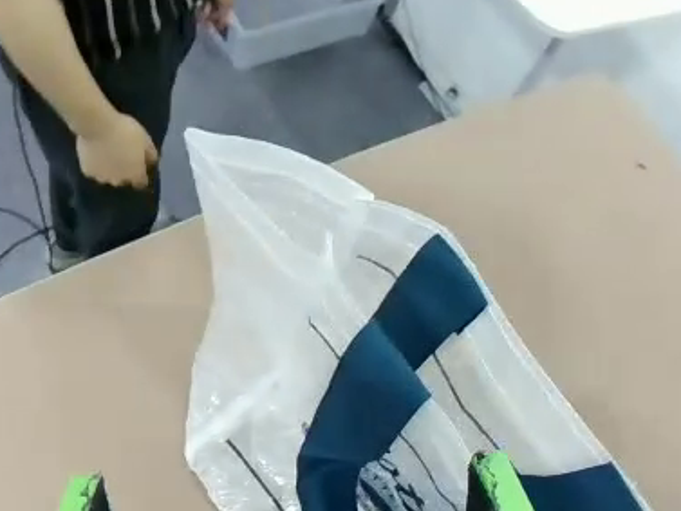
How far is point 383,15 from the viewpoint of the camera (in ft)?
6.76

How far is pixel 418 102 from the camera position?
1958mm

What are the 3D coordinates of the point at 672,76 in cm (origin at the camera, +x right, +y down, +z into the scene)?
(77.8, -42.9, 136.8)

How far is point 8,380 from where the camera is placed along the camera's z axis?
438mm

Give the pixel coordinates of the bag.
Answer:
(374,405)

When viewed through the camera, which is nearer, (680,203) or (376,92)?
(680,203)

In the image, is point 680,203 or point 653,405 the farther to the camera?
point 680,203

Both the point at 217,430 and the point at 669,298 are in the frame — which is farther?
the point at 669,298

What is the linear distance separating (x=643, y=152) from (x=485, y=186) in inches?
10.21

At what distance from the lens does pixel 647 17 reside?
908 mm

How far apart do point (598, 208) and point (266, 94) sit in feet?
4.27

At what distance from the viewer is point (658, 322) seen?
2.040 feet

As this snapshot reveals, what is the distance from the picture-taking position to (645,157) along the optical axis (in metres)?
0.74

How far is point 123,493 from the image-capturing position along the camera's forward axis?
42.4 cm

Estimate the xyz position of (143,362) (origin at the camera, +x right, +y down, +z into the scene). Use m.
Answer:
(-0.148, 0.079, 0.473)

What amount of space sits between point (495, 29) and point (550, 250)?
4.341 feet

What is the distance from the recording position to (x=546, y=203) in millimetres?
649

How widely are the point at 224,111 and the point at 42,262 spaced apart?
0.65m
